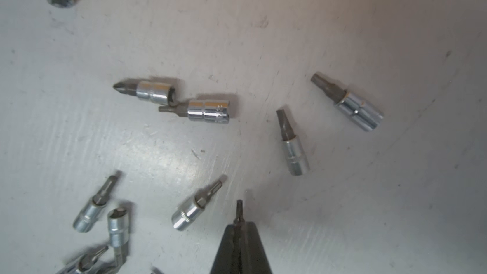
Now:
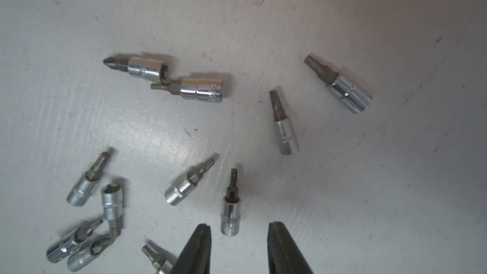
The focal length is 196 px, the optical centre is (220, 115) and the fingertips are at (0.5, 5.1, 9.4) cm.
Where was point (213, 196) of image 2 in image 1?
[221, 219]
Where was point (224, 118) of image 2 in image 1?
[232, 138]
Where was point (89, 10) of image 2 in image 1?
[101, 39]
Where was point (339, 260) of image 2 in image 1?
out of view
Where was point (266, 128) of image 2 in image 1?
[274, 147]
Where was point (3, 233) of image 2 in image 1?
[9, 260]
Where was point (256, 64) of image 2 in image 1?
[263, 83]
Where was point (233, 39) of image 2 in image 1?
[239, 61]
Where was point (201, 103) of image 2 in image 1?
[208, 124]
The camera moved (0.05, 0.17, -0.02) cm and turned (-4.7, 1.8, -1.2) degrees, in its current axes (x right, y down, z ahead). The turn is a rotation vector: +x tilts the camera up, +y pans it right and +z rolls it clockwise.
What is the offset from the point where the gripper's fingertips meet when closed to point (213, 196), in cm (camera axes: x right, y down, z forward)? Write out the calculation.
In image 1: (221, 219)
Lens distortion: small
With the camera's turn undone = (221, 219) rotated by (4.7, -1.8, 1.2) degrees = (213, 199)
Disparity in y = 199 - 196 = 3 px, too small to triangulate
Depth by eye ≈ 12.1 cm
Right of the camera ≈ -0.4 cm
Down from the camera ≈ 4.6 cm
Offset = (right, down, depth) - fingertips = (-0.4, 4.6, 12.1) - (0.5, 5.1, 9.4) = (-0.9, -0.5, 2.7) cm
Is that point where the fingertips would close? no
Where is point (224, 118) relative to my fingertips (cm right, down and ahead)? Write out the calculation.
In image 1: (232, 138)
Lens distortion: small
With the camera's turn undone = (232, 138) rotated by (4.7, -1.8, 1.2) degrees = (225, 122)
Disparity in y = 122 - 118 = 4 px, too small to triangulate
Depth by eye ≈ 11.2 cm
Right of the camera = (x - centre x) × depth / focal length = (224 - 220) × 11.2 / 196 = 0.2 cm
Down from the camera = (y - centre y) × depth / focal length = (118 - 115) × 11.2 / 196 = 0.2 cm
Offset = (right, down, depth) - fingertips = (0.2, 0.2, 11.2) - (0.5, 5.1, 9.4) = (-0.3, -4.9, 1.8) cm
Is that point where the fingertips would close? no
